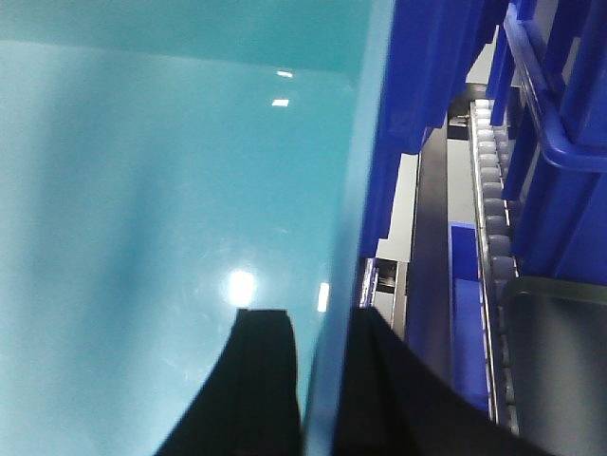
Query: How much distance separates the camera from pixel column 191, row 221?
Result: 20 centimeters
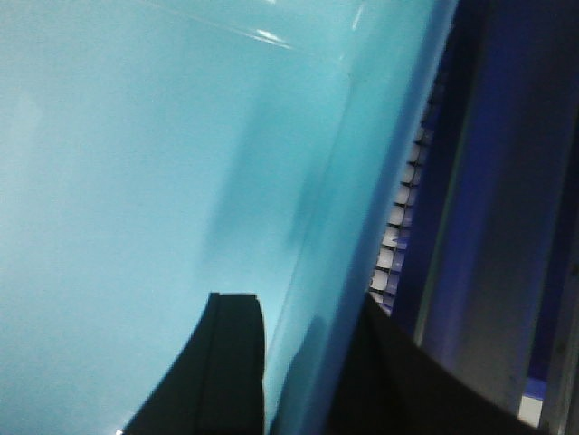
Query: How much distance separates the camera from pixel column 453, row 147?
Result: 17 centimeters
